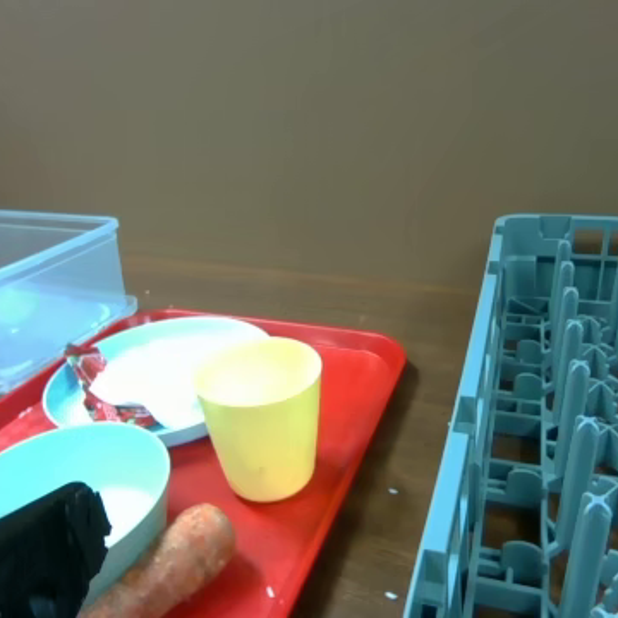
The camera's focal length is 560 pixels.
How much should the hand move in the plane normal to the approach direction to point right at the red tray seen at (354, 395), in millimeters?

Move 10 mm to the left and 179 mm down.

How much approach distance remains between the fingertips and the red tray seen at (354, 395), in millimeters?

306 mm in the pointing direction.

